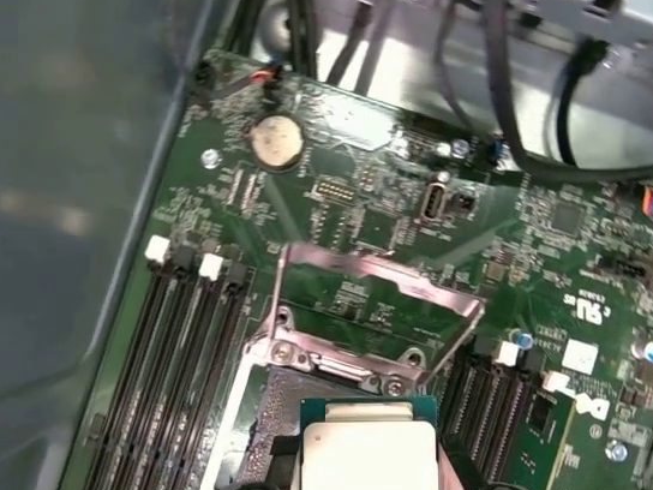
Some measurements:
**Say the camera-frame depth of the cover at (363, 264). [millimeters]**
192 millimeters

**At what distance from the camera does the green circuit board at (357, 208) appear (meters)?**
0.194 meters

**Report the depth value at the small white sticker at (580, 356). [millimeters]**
191 millimeters

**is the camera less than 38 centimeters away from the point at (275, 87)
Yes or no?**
yes

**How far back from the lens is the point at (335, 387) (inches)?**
7.3 inches

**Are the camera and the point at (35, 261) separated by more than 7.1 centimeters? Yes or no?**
yes

